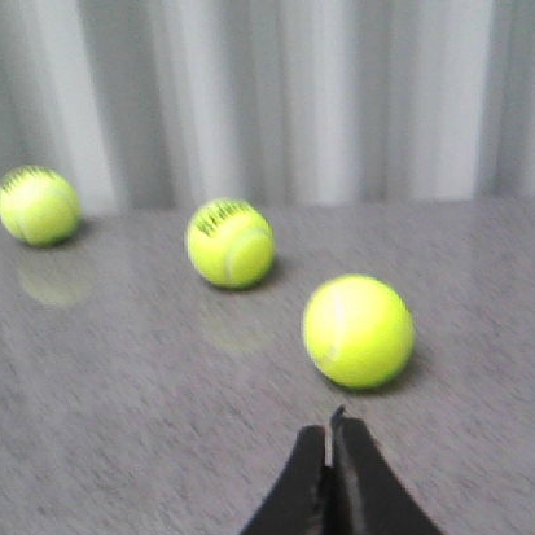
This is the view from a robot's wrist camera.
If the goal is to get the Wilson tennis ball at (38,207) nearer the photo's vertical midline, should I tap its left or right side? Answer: Left.
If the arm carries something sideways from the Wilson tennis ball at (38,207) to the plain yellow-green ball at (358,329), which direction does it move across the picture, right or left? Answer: Right.
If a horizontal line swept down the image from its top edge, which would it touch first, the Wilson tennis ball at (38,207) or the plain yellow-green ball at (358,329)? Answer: The Wilson tennis ball.
